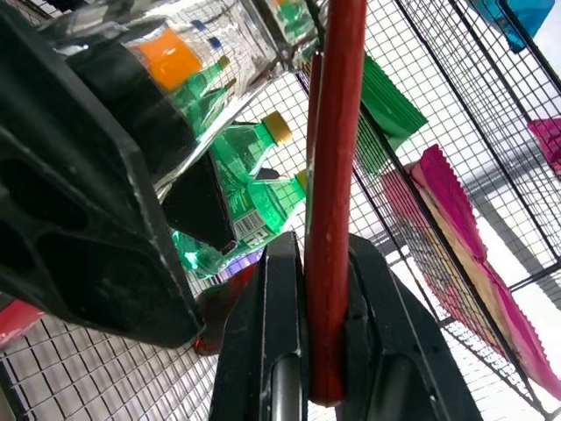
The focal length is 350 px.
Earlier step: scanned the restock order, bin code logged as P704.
<question>Point (x=290, y=241) and point (x=484, y=307): which is further from the camera?</question>
<answer>point (x=484, y=307)</answer>
<question>What's the length of the vector from point (x=331, y=162) to point (x=290, y=241)?</question>
<answer>30 millimeters</answer>
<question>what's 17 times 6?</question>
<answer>102</answer>
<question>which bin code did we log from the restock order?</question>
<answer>P704</answer>
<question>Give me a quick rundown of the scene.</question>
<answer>A wrist or gripper camera looks onto wire mesh racks or baskets holding packaged goods. Green plastic bottles sit on one side and bright pink and green packets on the other. Dark gripper parts and a long red object fill much of the foreground.</answer>
<question>Estimate the camera's range to the spot at (x=335, y=175).</question>
<answer>61 millimeters</answer>
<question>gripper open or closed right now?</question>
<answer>Looks closed, around a red stick-like object</answer>
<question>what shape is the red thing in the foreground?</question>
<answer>Long, thin and straight, like a rod</answer>
